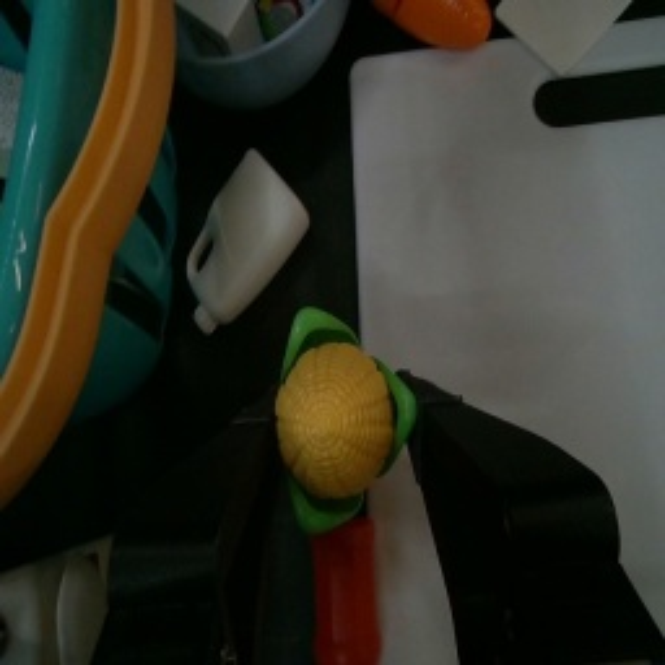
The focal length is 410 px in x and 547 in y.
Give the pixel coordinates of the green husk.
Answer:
(318, 333)

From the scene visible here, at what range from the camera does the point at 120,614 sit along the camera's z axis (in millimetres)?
69

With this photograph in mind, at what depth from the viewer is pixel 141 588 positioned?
0.069 meters

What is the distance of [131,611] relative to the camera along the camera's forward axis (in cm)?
7.0

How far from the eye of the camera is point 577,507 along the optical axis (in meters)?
0.073

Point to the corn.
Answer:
[338,422]
